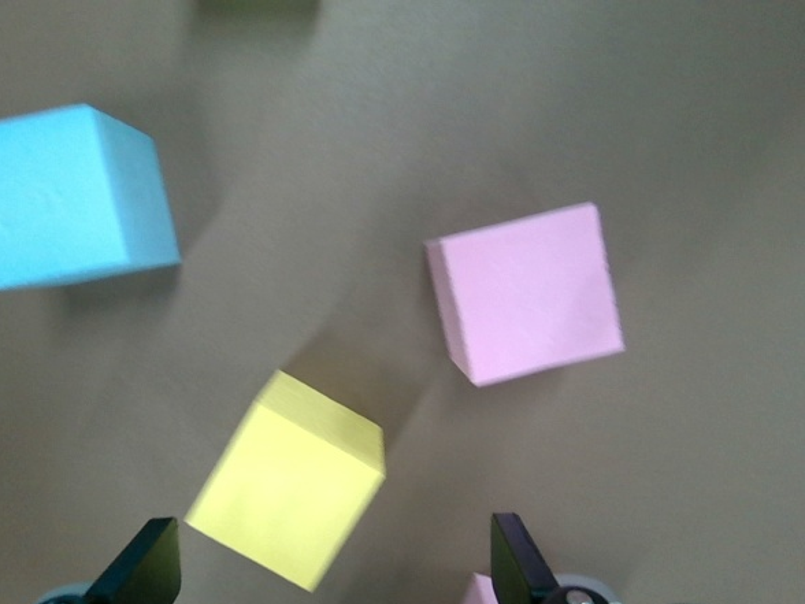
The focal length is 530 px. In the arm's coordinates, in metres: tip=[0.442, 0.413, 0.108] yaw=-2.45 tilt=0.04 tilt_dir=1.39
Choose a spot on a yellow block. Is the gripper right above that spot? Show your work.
Yellow block: pixel (299, 473)
Where the gripper would land: (346, 461)
Offset right in the picture ≈ -0.019 m
Offset up in the picture ≈ -0.004 m
Picture right, in the arm's axes = (cos(yaw), sin(yaw)) = (cos(-2.45), sin(-2.45)) = (-0.770, -0.638)
Picture up, in the arm's axes = (-sin(yaw), cos(yaw)) = (0.638, -0.770)
Move = offset right · picture right + offset up · picture up = -0.019 · (-0.770, -0.638) + (-0.004) · (0.638, -0.770) = (0.012, 0.015) m
Goal = tip + move = (0.442, 0.413) + (0.012, 0.015) = (0.454, 0.428) m
Length of the move = √(0.012² + 0.015²) = 0.019 m
Lined up (within 0.02 m)? 0.019 < 0.02, so yes
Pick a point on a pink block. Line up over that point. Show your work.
Pink block: pixel (523, 286)
Where the gripper would land: (346, 461)
Offset right in the picture ≈ 0.071 m
Offset up in the picture ≈ 0.068 m
Picture right, in the arm's axes = (cos(yaw), sin(yaw)) = (cos(-2.45), sin(-2.45)) = (-0.770, -0.638)
Picture up, in the arm's axes = (-sin(yaw), cos(yaw)) = (0.638, -0.770)
Move = offset right · picture right + offset up · picture up = 0.071 · (-0.770, -0.638) + 0.068 · (0.638, -0.770) = (-0.011, -0.098) m
Goal = tip + move = (0.442, 0.413) + (-0.011, -0.098) = (0.431, 0.315) m
Length of the move = √((-0.011)² + (-0.098)²) = 0.099 m
Already lined up (within 0.02 m)? 0.099 ≥ 0.02, so no
